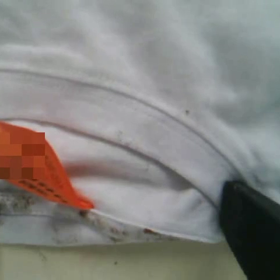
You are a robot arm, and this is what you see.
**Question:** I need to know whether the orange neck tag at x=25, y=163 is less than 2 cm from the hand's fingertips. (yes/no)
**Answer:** no

